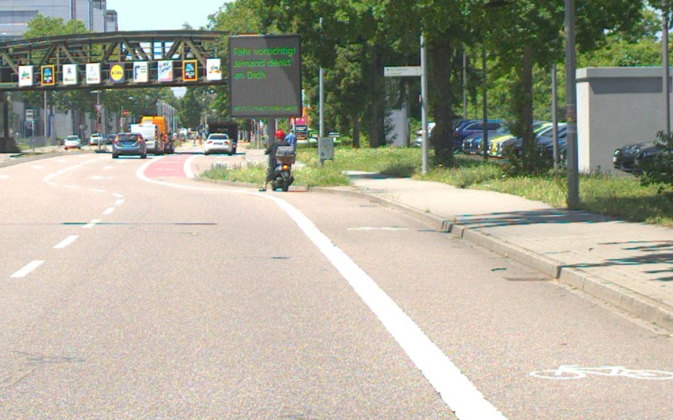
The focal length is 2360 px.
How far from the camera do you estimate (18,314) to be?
1864 cm

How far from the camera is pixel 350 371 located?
14872 mm

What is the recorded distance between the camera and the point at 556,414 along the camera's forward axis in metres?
12.7

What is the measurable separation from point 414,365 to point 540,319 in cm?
382

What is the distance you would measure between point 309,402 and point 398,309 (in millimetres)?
6578

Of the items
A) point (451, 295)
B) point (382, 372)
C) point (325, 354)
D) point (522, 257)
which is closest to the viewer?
point (382, 372)

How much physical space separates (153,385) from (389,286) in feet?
28.3

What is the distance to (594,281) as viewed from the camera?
22.4 meters

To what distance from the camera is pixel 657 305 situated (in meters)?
19.3

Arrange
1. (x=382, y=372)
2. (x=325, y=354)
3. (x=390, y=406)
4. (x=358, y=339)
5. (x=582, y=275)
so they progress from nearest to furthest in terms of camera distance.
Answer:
(x=390, y=406), (x=382, y=372), (x=325, y=354), (x=358, y=339), (x=582, y=275)

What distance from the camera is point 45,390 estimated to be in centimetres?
1348

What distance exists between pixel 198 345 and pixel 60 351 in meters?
1.01

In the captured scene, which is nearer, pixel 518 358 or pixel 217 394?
pixel 217 394

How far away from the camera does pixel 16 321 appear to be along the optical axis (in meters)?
17.9

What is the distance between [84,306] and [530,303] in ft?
12.6

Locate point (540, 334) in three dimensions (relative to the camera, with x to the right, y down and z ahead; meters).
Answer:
(1.50, 0.91, 17.52)

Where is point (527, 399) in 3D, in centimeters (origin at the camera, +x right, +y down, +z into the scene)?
(108, 106, 1349)

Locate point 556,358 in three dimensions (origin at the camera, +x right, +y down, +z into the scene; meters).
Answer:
(1.46, 0.98, 15.82)

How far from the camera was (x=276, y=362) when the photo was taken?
15.3m

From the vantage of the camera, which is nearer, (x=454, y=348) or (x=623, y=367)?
(x=623, y=367)

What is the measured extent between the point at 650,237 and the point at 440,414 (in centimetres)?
1619

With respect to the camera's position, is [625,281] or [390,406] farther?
[625,281]

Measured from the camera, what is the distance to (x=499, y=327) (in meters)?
18.1
